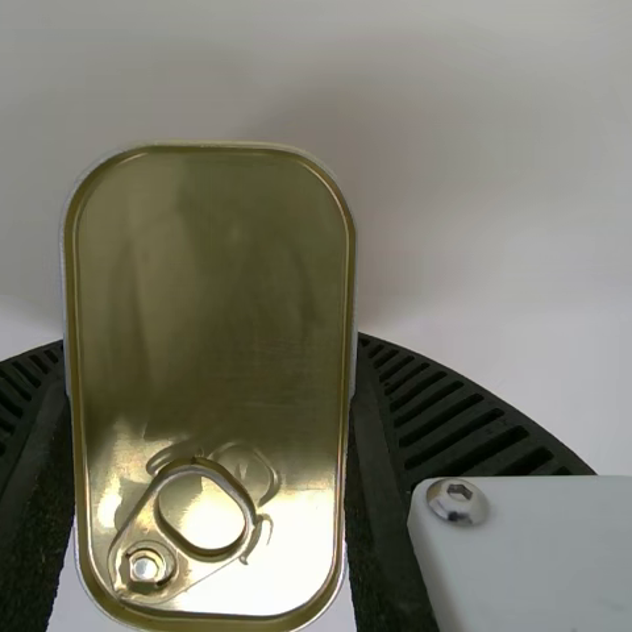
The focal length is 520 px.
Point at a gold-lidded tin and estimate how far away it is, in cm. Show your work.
Pixel: (211, 303)
Edges: (67, 388), (353, 388)
Span in the image = 353 - 67 = 286 px
Physical span: about 5.2 cm
Depth = focal length * physical span / span in the image = 520 * 5.2 / 286 = 9.5 cm
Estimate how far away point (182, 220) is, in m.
0.09
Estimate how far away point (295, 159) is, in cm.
9.0
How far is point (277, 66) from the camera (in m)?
0.14
